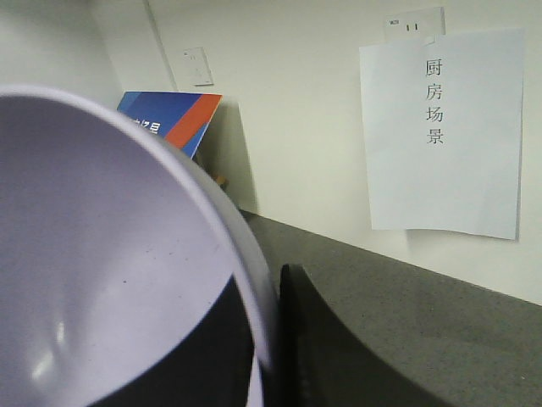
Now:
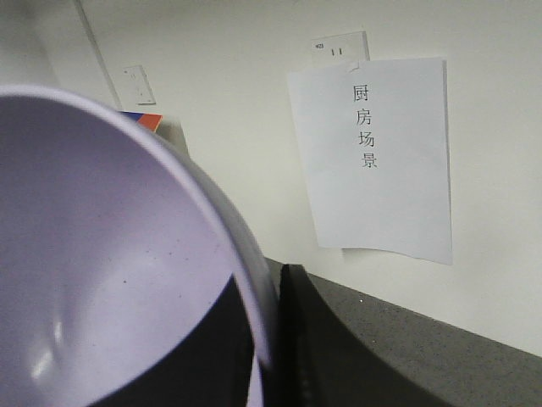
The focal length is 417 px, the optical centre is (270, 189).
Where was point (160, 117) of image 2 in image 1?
[220, 97]
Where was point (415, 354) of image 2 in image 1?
[475, 321]
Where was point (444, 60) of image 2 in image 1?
[526, 32]
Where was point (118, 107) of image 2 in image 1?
[173, 88]
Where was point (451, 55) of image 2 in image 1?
[531, 28]
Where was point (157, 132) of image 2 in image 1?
[212, 113]
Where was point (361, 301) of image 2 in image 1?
[416, 274]
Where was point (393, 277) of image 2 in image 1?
[451, 250]
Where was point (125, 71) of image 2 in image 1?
[184, 54]
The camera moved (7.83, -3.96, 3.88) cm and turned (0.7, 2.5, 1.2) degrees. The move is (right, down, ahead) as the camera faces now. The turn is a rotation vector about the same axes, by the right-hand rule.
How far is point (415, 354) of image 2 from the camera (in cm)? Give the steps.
Match in image 1: (475, 321)
Lens distortion: small
With the camera's turn undone = (475, 321) rotated by (-0.7, -2.5, -1.2) degrees = (456, 320)
Disparity in x = 456 − 415 = 41 px
Pixels from centre = 456 − 270 = 186 px
Depth = (focal length × move right − pixels from centre × move ahead) / disparity = (417 × 7.83 − 186 × 3.88) / 41 = (3265.11 − 721.68) / 41 = 2543.43 / 41 = 62.0 cm
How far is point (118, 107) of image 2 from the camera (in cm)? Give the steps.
Match in image 1: (173, 88)
Lens distortion: small
With the camera's turn undone = (173, 88) rotated by (-0.7, -2.5, -1.2) degrees = (152, 95)
Disparity in x = 152 − 118 = 34 px
Pixels from centre = 152 − 270 = -118 px
Depth = (focal length × move right − pixels from centre × move ahead) / disparity = (417 × 7.83 − (-118) × 3.88) / 34 = (3265.11 − (-457.84)) / 34 = 3722.95 / 34 = 109.5 cm
